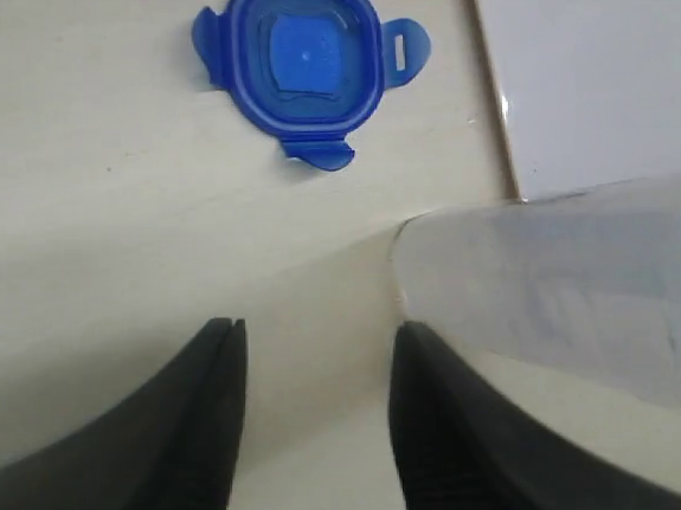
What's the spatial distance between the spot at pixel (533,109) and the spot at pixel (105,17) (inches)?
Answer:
Around 9.3 in.
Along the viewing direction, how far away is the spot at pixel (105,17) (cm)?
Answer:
25.3 cm, roughly.
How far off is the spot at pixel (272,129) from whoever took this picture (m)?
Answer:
Depth: 0.273 m.
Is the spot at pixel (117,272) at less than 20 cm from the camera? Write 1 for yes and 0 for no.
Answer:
0
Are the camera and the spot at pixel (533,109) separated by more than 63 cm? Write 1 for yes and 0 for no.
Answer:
0
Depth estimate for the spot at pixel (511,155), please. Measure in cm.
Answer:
It's 33.5 cm away.
